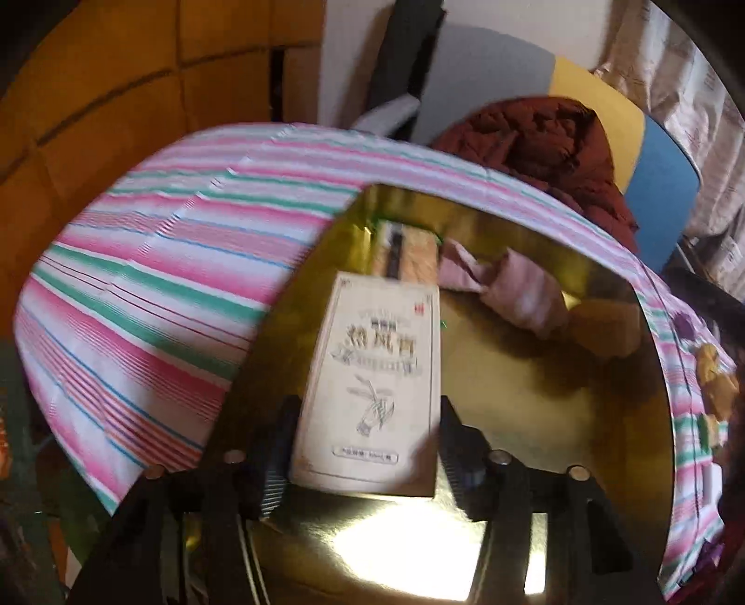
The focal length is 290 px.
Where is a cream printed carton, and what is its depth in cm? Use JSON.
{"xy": [372, 391], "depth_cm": 10.2}
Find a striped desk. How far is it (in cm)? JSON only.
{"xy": [154, 278], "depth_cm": 19.3}
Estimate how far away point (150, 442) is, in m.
0.125
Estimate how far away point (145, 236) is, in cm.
22.2
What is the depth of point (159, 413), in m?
0.137
